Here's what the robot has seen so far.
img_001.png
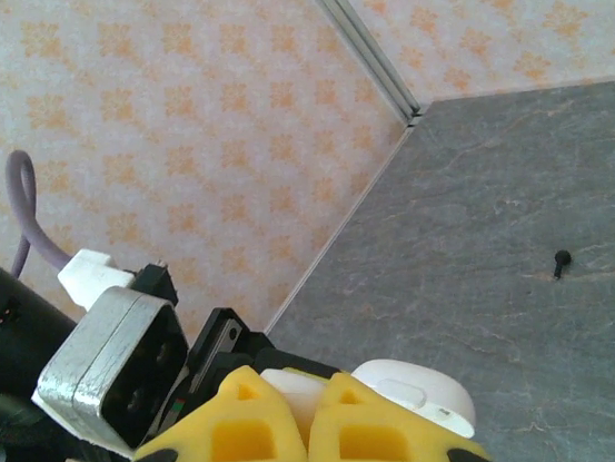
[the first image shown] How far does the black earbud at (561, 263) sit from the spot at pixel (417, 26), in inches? 19.0 inches
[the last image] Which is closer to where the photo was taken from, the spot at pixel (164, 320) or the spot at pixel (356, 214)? The spot at pixel (164, 320)
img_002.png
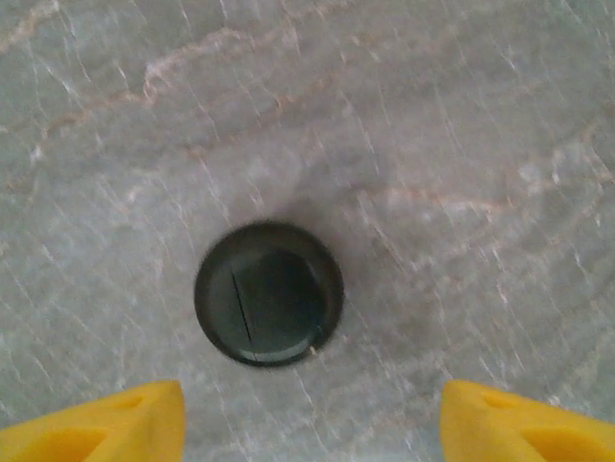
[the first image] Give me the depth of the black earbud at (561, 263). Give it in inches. 18.3 inches
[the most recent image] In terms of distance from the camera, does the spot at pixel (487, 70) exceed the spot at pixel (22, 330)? No
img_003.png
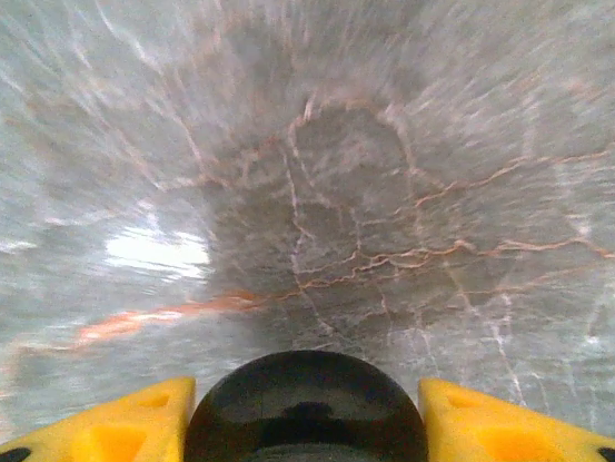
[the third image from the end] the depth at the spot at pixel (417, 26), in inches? 29.2 inches
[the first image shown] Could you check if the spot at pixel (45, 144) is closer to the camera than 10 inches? No
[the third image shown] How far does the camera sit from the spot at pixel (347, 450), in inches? 2.9 inches
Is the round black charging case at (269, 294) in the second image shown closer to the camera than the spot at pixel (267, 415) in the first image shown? No
